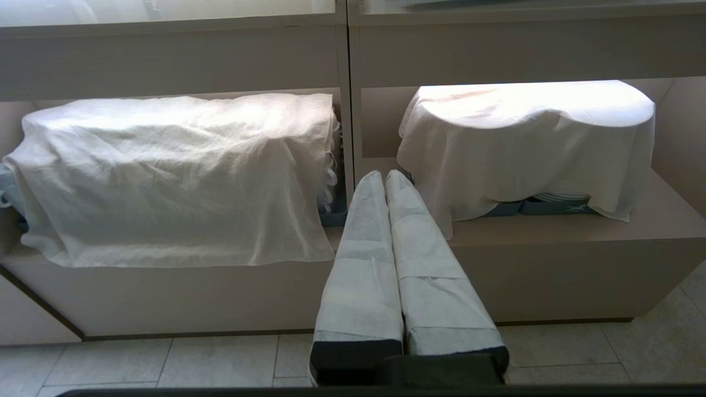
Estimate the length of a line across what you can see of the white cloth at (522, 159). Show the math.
True size ~ 54.4 cm
Edge pixels: (399, 163), (651, 155)
Apparent size = sqrt((651 - 399)**2 + (163 - 155)**2) = 252 px
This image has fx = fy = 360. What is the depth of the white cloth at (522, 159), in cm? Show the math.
Depth = focal length * true size / apparent size = 360 * 54.4 / 252 = 77.7 cm
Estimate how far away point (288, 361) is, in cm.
105.0
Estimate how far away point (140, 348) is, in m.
1.083
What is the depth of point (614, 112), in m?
0.740
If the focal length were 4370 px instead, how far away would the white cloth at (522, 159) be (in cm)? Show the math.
Depth = focal length * true size / apparent size = 4370 * 54.4 / 252 = 943.4 cm
